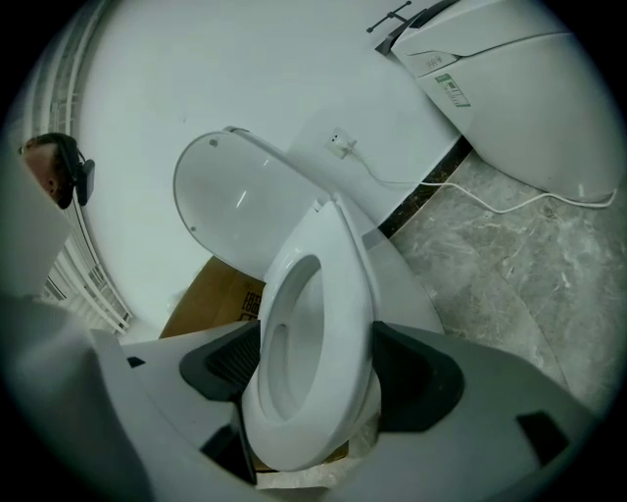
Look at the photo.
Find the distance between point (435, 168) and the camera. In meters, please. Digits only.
0.447
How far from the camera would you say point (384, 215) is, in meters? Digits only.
0.579
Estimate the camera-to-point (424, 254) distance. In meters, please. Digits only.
0.449
